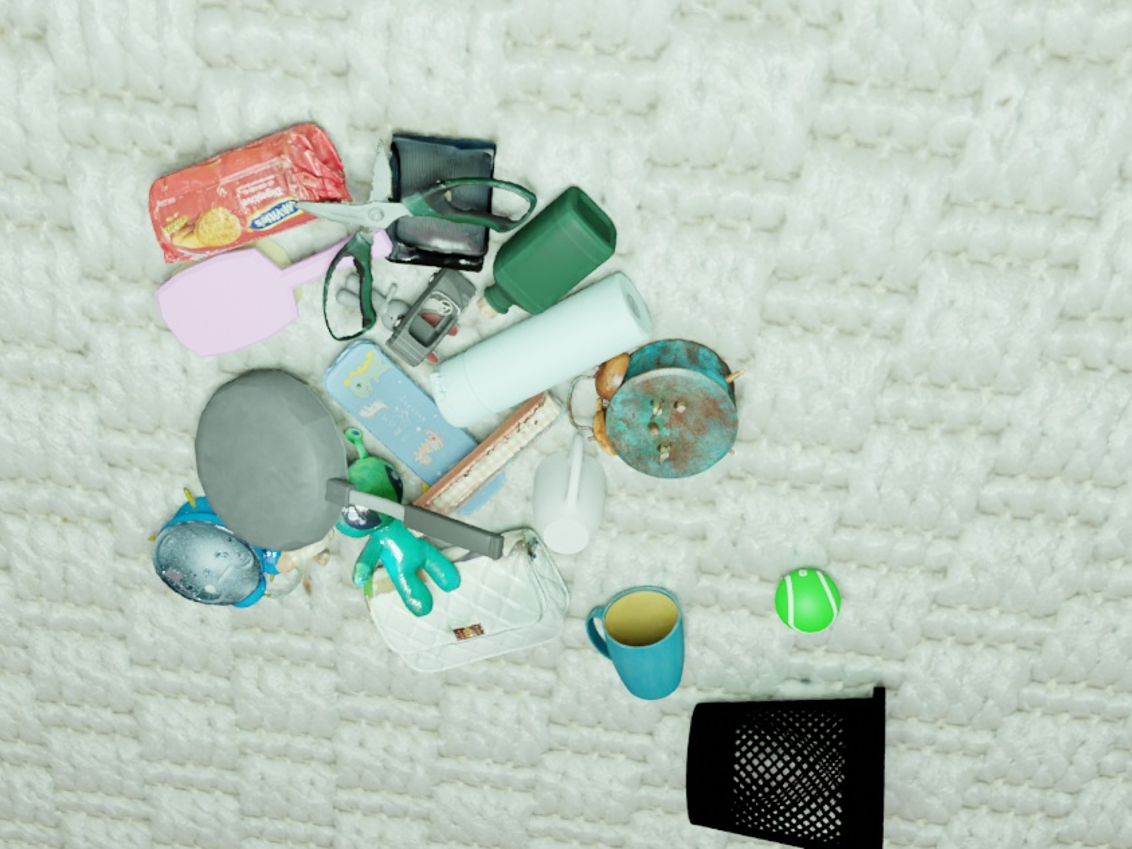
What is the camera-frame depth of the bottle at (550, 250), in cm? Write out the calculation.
Opposite edges: (490, 308), (603, 210)
Real size across the view ≈ 12.8 cm
Size in pixels = sqrt((603 - 490)^2 + (308 - 210)^2) = 150 px
Focal length ≈ 1230 px
Distance = focal length * real size / size in pixels = 1230 * 12.8 / 150 = 105.0 cm
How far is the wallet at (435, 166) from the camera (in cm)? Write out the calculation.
Opposite edges: (440, 136), (440, 268)
Real size across the view ≈ 11.2 cm
Size in pixels = 268 - 136 = 132 px
Distance = focal length * real size / size in pixels = 1230 * 11.2 / 132 = 104.4 cm
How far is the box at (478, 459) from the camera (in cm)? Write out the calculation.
Opposite edges: (430, 511), (554, 398)
Real size across the view ≈ 15.6 cm
Size in pixels = sqrt((554 - 430)^2 + (511 - 398)^2) = 168 px
Distance = focal length * real size / size in pixels = 1230 * 15.6 / 168 = 114.2 cm
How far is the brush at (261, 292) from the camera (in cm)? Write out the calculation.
Opposite edges: (160, 312), (344, 245)
Real size across the view ≈ 17.4 cm
Size in pixels = sqrt((344 - 160)^2 + (312 - 245)^2) = 196 px
Distance = focal length * real size / size in pixels = 1230 * 17.4 / 196 = 109.2 cm
